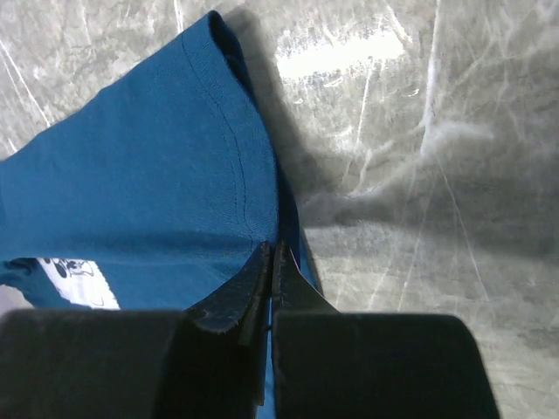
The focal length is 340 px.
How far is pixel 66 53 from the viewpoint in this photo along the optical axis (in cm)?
21.8

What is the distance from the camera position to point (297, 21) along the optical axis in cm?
12.9

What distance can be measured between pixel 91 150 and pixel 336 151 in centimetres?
17.1

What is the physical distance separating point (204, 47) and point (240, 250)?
0.314 feet

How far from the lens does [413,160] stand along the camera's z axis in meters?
0.13

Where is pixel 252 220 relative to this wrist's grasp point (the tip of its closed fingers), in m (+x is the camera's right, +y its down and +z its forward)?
(-0.010, -0.012, 0.013)

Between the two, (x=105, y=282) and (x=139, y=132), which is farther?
(x=105, y=282)

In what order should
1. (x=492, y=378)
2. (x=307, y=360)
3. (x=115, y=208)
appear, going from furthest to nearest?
(x=115, y=208)
(x=492, y=378)
(x=307, y=360)

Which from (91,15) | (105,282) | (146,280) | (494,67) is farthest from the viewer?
(105,282)

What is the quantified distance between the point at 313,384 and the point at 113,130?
0.21m

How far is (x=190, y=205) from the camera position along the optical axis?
18.6cm

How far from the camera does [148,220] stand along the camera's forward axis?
0.701 feet

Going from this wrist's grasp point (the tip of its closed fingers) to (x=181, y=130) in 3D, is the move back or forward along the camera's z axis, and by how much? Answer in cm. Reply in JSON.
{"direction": "forward", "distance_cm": 2.2}

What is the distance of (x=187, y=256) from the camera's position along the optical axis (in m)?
0.20

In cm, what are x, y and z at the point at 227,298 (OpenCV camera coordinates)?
(-1.5, 2.3, 8.6)

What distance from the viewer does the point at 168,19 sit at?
0.16 m

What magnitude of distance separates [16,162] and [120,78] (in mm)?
186

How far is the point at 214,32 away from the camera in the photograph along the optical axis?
14.5 centimetres

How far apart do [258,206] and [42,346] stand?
0.13 metres

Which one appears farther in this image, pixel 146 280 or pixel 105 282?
pixel 105 282

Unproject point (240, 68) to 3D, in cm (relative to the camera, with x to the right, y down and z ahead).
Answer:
(-2.0, -6.0, 14.8)

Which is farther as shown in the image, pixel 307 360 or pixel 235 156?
pixel 235 156

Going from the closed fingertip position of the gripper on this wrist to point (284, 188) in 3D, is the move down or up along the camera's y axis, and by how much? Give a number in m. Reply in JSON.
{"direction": "up", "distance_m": 0.027}

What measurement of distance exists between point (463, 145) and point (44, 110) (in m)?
0.30

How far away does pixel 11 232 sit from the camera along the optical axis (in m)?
0.34

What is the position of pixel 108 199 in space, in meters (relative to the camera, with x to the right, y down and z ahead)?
(-0.121, -0.006, 0.232)

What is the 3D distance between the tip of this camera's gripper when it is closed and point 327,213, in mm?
32
